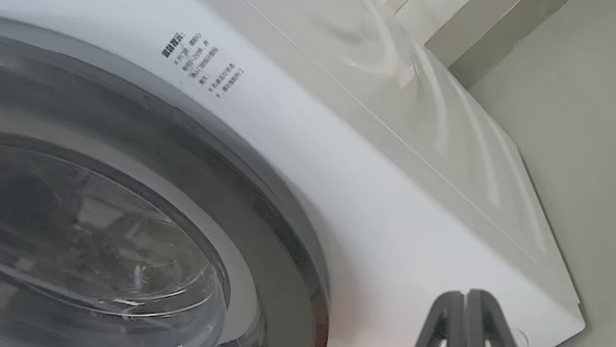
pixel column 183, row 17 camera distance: 15 in
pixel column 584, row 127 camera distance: 31 in
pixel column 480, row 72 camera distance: 47 in
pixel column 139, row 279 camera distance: 23 in
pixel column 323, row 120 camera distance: 16 in
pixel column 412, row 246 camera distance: 19 in
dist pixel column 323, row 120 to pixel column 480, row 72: 35 in
